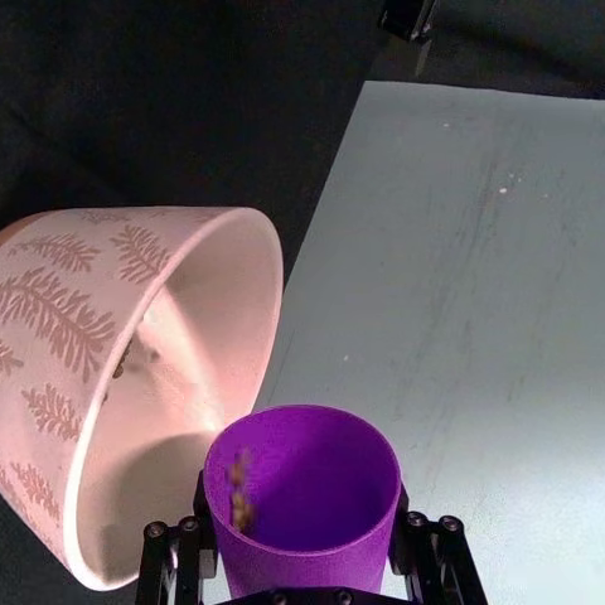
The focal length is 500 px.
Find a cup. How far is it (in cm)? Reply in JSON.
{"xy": [101, 340], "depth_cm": 12.0}
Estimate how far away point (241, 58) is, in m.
0.280
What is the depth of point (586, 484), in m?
0.644
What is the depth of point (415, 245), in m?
0.761
